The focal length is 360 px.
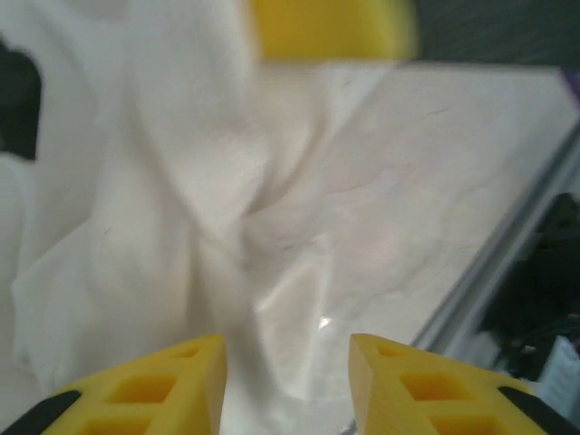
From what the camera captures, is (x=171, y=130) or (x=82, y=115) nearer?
(x=82, y=115)

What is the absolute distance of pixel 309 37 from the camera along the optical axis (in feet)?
0.200

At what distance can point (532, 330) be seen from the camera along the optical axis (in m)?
0.299

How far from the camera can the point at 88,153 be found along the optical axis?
18.4 centimetres

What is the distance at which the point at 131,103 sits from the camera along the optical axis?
0.192 m

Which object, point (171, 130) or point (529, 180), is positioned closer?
point (171, 130)

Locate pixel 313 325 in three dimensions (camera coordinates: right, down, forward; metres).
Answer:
(0.018, 0.067, 0.224)

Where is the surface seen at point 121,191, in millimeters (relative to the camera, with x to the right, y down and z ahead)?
(-87, -14, 189)

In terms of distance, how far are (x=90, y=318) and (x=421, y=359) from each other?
158 millimetres

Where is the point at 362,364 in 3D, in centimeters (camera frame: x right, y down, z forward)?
(1.7, 3.3, 7.9)

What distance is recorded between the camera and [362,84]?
286 millimetres

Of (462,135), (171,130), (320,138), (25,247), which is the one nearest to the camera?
(25,247)

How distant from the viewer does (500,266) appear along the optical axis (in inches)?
12.30

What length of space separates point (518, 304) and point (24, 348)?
0.348 metres

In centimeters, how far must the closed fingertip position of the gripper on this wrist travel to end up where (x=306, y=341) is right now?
13.4

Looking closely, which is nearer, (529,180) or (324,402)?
(324,402)

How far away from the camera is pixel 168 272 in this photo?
192 millimetres

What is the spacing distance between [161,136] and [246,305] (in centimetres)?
10.8

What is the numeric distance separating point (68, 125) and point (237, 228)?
0.102m

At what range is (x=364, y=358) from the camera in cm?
7.6

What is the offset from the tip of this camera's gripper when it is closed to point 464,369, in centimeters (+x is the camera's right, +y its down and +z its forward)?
(3.5, -0.5, -2.3)

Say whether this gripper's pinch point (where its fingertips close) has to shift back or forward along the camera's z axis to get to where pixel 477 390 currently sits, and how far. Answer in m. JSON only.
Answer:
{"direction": "back", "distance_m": 0.030}

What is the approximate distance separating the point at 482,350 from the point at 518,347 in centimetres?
3.5

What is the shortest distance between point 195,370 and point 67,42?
18.6 centimetres

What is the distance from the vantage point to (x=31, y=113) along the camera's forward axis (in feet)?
0.504

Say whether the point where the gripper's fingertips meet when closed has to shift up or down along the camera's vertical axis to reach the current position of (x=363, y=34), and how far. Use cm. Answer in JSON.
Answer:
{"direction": "up", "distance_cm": 6.4}

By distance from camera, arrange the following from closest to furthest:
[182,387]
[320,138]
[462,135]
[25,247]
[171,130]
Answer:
1. [182,387]
2. [25,247]
3. [171,130]
4. [320,138]
5. [462,135]
